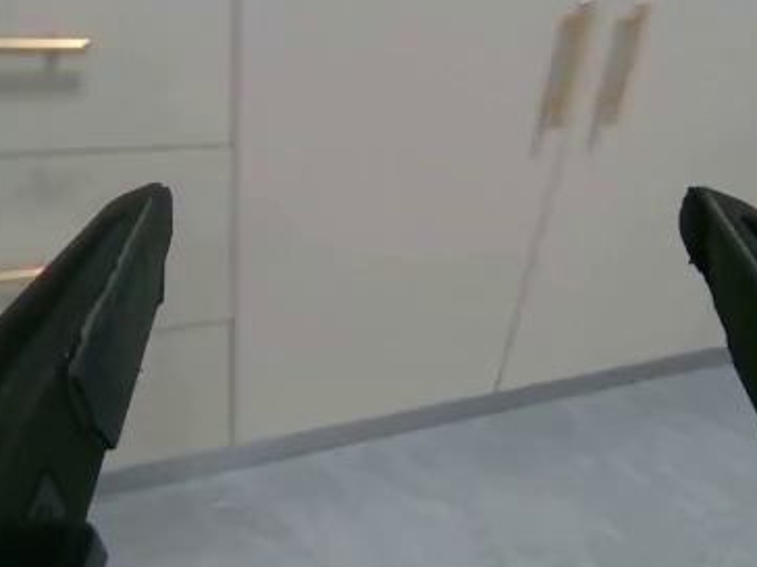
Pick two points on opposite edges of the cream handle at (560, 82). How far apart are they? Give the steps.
Real size ≈ 15.6 cm
Edges: (549, 128), (580, 1)
Size in the image = √((580 − 549)² + (128 − 1)²) = 131 px
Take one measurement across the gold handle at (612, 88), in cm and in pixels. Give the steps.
Real size ≈ 17.2 cm
Edges: (598, 138), (637, 4)
Size in the image = √((637 − 598)² + (138 − 4)²) = 140 px
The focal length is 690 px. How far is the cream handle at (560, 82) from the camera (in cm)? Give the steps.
Distance = focal length × real size / size in the image = 690 × 15.6 / 131 = 82.2 cm
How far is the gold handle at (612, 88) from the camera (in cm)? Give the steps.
Distance = focal length × real size / size in the image = 690 × 17.2 / 140 = 84.8 cm
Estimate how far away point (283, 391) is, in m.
0.91
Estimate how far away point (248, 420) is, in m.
0.91
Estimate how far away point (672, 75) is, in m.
0.89
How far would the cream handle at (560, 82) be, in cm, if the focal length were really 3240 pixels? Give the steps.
Distance = focal length × real size / size in the image = 3240 × 15.6 / 131 = 385.8 cm
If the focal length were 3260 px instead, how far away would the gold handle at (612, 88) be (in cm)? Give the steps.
Distance = focal length × real size / size in the image = 3260 × 17.2 / 140 = 400.5 cm
